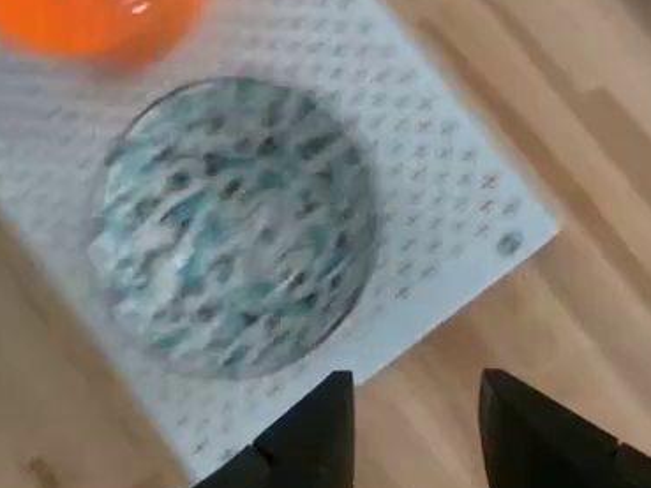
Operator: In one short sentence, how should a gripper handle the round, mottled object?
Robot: Grip it gently by its rim and keep it level, in case it is fragile or holds something.
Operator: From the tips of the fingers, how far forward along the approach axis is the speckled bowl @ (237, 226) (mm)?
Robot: 178
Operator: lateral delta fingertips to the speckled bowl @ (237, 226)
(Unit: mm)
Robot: left by 77
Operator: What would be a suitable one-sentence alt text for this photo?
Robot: A blurry view past two black gripper fingers shows a round, teal-and-grey mottled object on a pale patterned sheet or board on a wooden surface.
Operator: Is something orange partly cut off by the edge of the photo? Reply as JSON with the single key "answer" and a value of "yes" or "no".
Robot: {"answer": "yes"}
